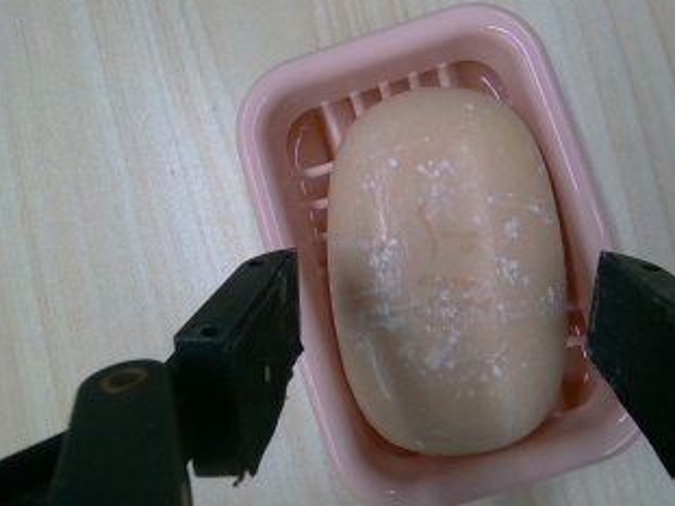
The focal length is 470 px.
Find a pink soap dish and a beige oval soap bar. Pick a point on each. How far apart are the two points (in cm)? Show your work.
Pink soap dish: pixel (467, 46), depth ≈ 12.6 cm
Beige oval soap bar: pixel (448, 268), depth ≈ 10.8 cm
Gap across the image ≈ 5.9 cm
Depth gap = 12.6 − 10.8 = 1.8 cm
Total distance = √(gap across the image² + depth gap²) = √(5.9² + 1.8²) = 6.2 cm
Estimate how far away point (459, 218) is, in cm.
10.9
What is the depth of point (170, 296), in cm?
15.7
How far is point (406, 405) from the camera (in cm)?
11.0
